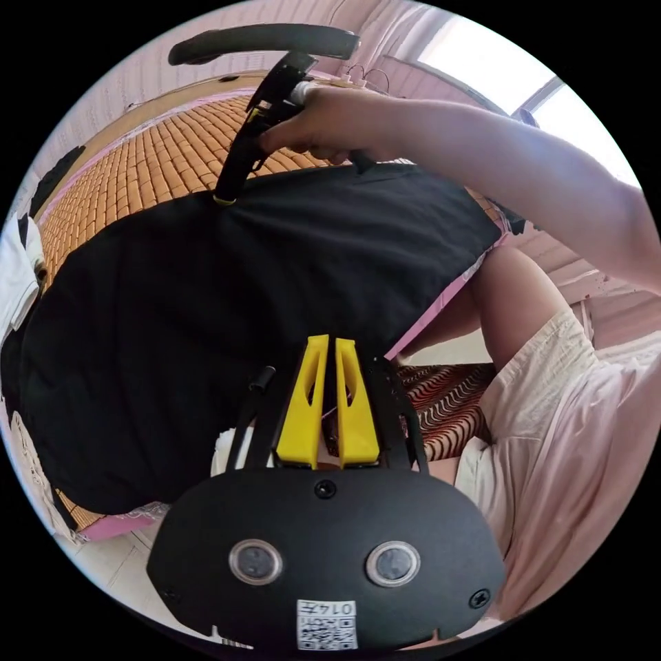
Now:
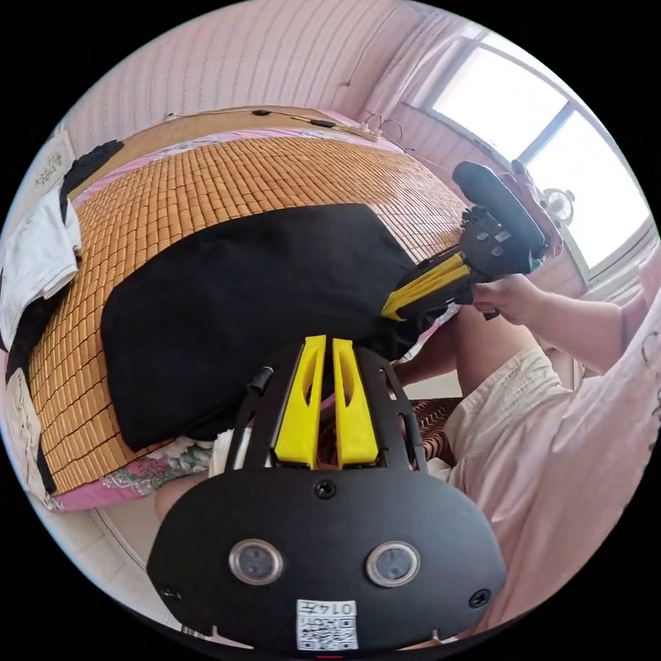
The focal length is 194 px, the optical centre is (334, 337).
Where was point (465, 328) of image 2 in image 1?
[488, 284]
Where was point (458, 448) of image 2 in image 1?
[496, 426]
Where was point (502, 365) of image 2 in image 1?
[538, 330]
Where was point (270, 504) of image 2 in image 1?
on the gripper
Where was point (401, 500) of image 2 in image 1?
on the gripper
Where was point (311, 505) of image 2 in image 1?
on the gripper
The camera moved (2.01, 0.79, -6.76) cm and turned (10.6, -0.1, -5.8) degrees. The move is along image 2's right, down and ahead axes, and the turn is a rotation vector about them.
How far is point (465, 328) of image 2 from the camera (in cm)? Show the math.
In image 1: (488, 284)
Lens distortion: too large to triangulate
Depth: about 39.7 cm
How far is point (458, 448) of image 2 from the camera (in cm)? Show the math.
In image 1: (496, 426)
Lens distortion: too large to triangulate
Depth: about 24.1 cm
